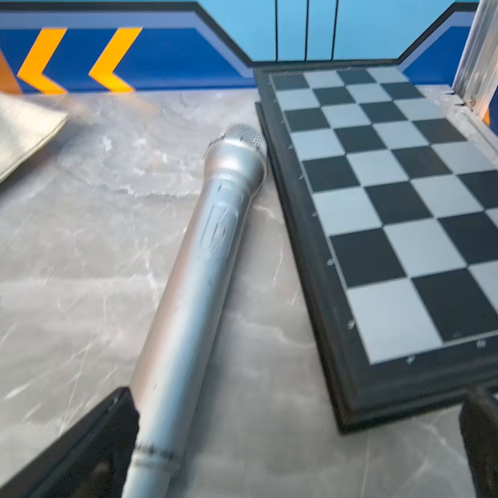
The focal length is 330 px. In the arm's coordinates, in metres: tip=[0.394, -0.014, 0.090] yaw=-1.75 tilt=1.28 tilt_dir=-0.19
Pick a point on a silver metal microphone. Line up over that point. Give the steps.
Silver metal microphone: at (194, 261)
Going straight down, the gripper lands at: (295, 472)
Error right in the picture ~ -0.059 m
Error up in the picture ~ 0.085 m
Picture right, in the arm's axes = (cos(yaw), sin(yaw)) = (cos(-1.75), sin(-1.75)) = (-0.178, -0.984)
Picture up, in the arm's axes = (-sin(yaw), cos(yaw)) = (0.984, -0.178)
Move = error right * picture right + error up * picture up = -0.059 * (-0.178, -0.984) + 0.085 * (0.984, -0.178) = (0.094, 0.043) m
Target = tip + move = (0.394, -0.014) + (0.094, 0.043) = (0.488, 0.029) m
Length of the move = sqrt(0.094**2 + 0.043**2) = 0.103 m
Lined up before moving (within 0.02 m)? 0.103 >= 0.02, so no
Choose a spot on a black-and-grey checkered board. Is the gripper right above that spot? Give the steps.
Black-and-grey checkered board: at (425, 214)
Going straight down, the gripper lands at: (295, 472)
Error right in the picture ~ 0.080 m
Error up in the picture ~ 0.120 m
Picture right, in the arm's axes = (cos(yaw), sin(yaw)) = (cos(-1.75), sin(-1.75)) = (-0.178, -0.984)
Picture up, in the arm's axes = (-sin(yaw), cos(yaw)) = (0.984, -0.178)
Move = error right * picture right + error up * picture up = 0.080 * (-0.178, -0.984) + 0.120 * (0.984, -0.178) = (0.104, -0.100) m
Target = tip + move = (0.394, -0.014) + (0.104, -0.100) = (0.498, -0.114) m
Length of the move = sqrt(0.104**2 + (-0.100)**2) = 0.144 m
Lined up (within 0.02 m)? 0.144 >= 0.02, so no
